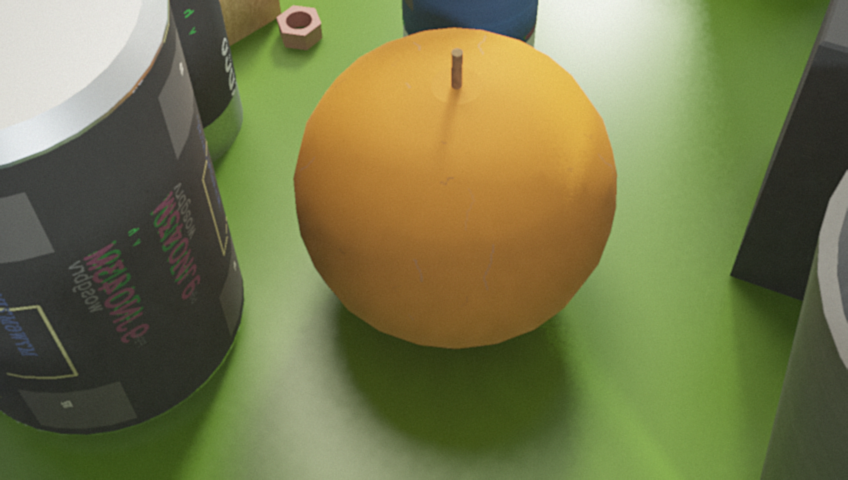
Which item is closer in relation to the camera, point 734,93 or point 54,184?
point 54,184

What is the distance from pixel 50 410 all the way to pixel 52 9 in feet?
0.332

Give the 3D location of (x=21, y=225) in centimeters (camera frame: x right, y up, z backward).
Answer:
(-7.5, 0.3, -20.1)

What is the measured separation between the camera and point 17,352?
0.773 feet

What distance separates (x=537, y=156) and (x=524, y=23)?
99mm

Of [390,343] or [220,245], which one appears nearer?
[220,245]

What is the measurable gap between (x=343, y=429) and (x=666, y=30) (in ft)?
0.573

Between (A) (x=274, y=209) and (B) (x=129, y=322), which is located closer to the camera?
(B) (x=129, y=322)

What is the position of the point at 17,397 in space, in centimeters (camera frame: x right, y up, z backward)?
(-9.6, -3.7, -25.5)

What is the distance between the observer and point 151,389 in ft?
0.856

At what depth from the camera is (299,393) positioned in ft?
0.918

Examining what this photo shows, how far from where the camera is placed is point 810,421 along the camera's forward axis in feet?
0.618

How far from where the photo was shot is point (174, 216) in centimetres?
22.9

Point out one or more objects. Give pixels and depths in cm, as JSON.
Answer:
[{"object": "nut", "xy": [300, 20], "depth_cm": 35.7}]

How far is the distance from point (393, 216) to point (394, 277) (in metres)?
0.015

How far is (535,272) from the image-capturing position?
0.793 feet

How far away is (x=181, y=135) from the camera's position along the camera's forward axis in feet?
0.731

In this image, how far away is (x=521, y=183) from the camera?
23.4 centimetres
